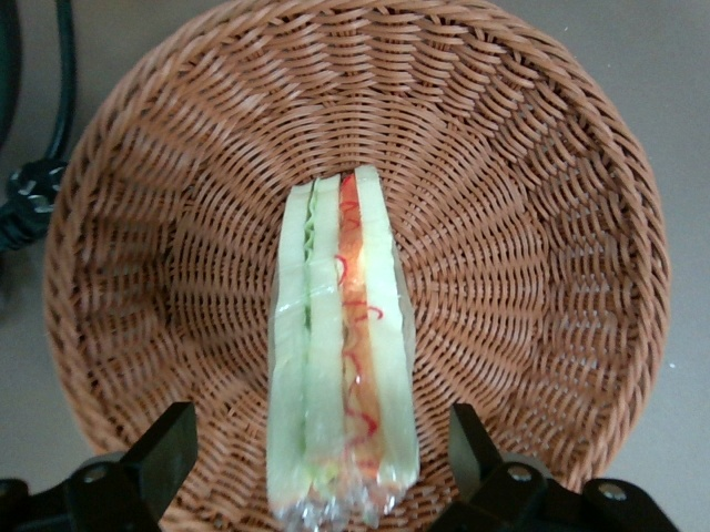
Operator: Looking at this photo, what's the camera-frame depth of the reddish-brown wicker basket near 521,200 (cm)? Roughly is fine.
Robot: 24 centimeters
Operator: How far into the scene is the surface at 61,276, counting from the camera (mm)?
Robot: 195 millimeters
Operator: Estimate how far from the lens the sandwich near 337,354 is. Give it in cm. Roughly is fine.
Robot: 15 centimeters
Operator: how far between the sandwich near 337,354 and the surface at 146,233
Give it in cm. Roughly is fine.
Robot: 14 centimeters
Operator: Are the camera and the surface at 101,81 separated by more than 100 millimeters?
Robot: yes
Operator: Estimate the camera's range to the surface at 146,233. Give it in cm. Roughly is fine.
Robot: 23 centimeters
